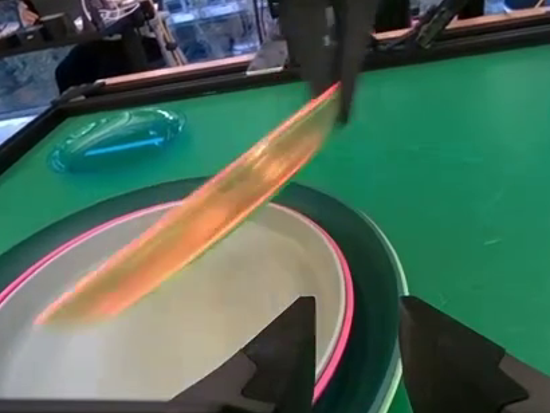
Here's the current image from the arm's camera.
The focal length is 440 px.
For a straight-on approach to the small round plate near (140, 356), what lateral and vertical repositioning does the gripper need first in centimetres? Just the number. Count right and up as positive.
(-10.7, -8.7)
Would the small round plate near (140, 356) remain out ahead of the end effector after it moves 20 centimetres forward? Return a boolean.
false
